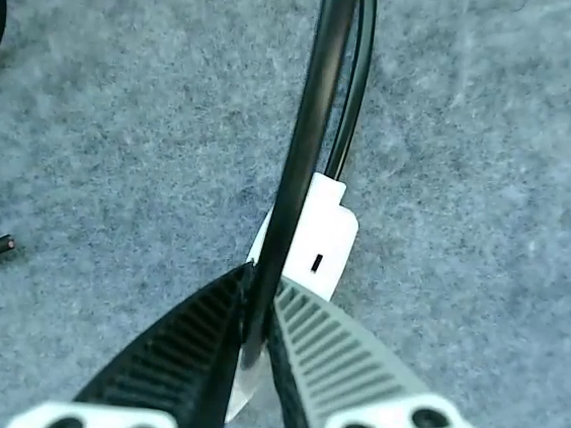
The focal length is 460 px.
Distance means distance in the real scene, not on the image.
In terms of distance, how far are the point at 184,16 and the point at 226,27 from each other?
0.046ft

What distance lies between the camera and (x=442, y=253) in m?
0.162

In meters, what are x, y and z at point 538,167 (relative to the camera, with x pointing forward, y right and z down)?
(0.156, 0.085, -0.016)

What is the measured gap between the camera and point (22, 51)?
15.5cm

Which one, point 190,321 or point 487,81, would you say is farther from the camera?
point 487,81

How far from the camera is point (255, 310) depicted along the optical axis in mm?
119

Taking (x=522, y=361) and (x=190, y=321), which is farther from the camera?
(x=522, y=361)

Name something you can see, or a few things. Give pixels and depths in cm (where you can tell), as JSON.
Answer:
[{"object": "black cable", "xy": [307, 121]}, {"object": "white socket block", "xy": [324, 236], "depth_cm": 14.3}]

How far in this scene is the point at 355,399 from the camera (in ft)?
0.270

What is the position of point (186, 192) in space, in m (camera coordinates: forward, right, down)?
(0.161, -0.035, -0.008)

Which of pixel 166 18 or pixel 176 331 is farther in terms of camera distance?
pixel 166 18

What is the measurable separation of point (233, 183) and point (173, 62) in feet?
0.148

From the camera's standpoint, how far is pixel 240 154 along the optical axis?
0.158 m

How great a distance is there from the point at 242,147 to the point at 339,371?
90mm

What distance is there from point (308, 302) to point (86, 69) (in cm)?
10.9

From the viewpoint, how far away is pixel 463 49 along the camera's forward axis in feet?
0.491

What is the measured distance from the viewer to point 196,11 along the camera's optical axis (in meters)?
0.150

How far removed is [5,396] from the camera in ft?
0.585
